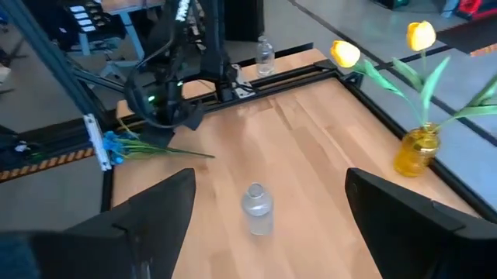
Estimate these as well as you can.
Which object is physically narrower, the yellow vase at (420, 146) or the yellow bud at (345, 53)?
yellow bud

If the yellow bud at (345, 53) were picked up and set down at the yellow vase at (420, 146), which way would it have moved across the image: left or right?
right

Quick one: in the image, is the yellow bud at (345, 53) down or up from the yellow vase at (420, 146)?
up

